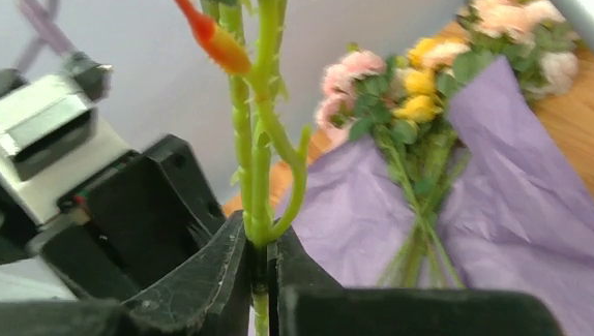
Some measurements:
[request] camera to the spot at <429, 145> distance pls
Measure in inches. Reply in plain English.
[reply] 23.1 inches.
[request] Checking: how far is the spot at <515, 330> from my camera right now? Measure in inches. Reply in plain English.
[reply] 1.3 inches.
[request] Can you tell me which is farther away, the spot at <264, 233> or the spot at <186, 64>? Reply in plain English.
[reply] The spot at <186, 64> is further away.
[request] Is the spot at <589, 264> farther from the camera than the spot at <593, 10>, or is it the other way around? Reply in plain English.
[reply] The spot at <589, 264> sits farther back.
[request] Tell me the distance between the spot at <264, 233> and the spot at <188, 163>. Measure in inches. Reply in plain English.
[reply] Best guess: 5.1 inches.
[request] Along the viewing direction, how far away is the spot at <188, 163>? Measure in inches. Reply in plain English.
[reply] 9.3 inches from the camera.
